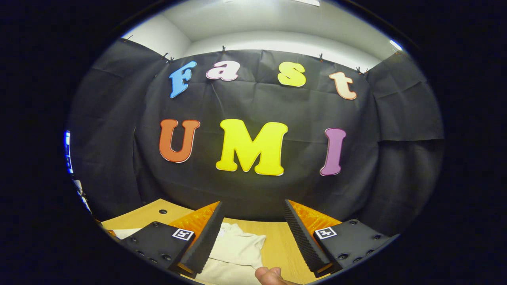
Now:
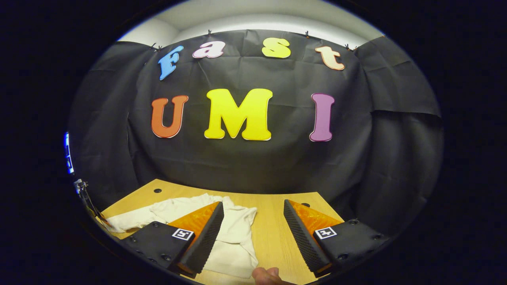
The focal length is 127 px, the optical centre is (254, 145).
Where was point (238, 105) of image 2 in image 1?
[253, 139]
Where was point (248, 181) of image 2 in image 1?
[257, 211]
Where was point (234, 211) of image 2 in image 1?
[244, 237]
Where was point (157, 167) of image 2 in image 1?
[163, 188]
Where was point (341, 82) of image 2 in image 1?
[353, 113]
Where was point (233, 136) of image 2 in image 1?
[245, 170]
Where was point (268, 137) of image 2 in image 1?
[281, 173]
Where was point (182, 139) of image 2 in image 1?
[192, 165]
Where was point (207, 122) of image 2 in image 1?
[219, 154]
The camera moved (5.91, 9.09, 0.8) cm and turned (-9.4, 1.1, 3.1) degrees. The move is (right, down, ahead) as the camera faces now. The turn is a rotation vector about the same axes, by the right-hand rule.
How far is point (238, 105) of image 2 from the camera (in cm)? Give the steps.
Same point in image 1: (253, 139)
Lens distortion: too large to triangulate
Depth: about 64.3 cm
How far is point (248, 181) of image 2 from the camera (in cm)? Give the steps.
Same point in image 1: (257, 211)
Lens distortion: too large to triangulate
Depth: about 71.2 cm
